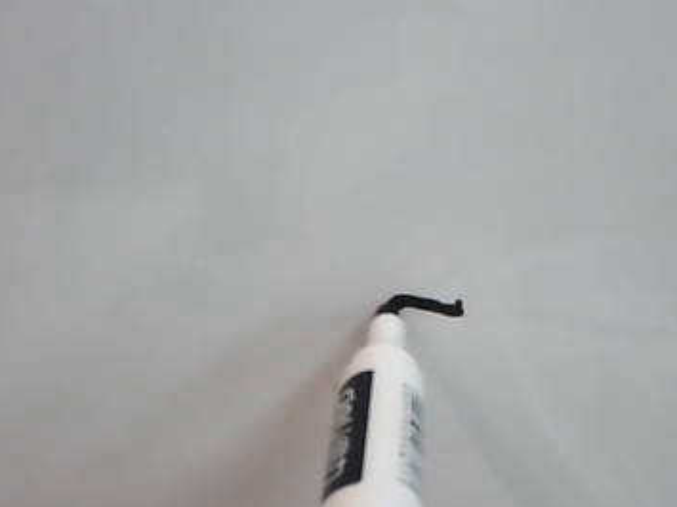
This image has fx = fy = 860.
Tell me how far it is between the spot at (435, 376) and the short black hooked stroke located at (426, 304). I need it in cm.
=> around 1.6 cm
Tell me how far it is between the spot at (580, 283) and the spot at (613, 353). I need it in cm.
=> around 1.5 cm
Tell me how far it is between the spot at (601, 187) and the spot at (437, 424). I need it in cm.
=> around 6.0 cm
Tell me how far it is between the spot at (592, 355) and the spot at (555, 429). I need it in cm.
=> around 1.8 cm
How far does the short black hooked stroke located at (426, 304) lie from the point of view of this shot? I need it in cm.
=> around 17.4 cm
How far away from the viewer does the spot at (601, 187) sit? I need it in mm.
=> around 157 mm
